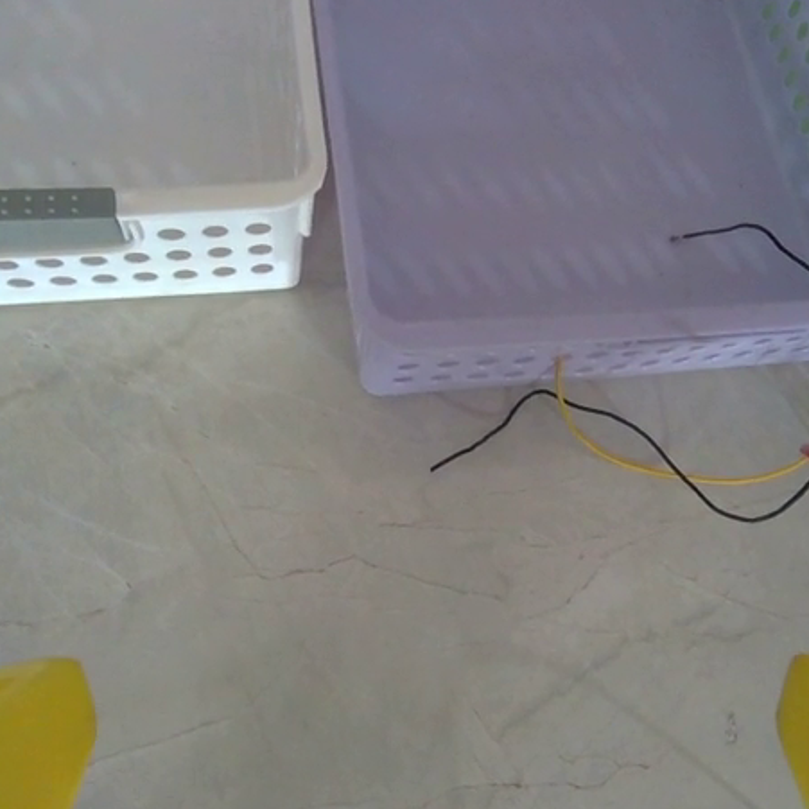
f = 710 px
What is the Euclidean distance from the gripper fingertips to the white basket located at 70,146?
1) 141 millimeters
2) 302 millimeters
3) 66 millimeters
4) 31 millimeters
2

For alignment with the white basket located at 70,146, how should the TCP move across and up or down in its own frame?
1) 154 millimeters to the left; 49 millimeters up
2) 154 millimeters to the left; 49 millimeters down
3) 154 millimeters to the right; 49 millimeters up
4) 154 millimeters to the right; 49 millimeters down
1

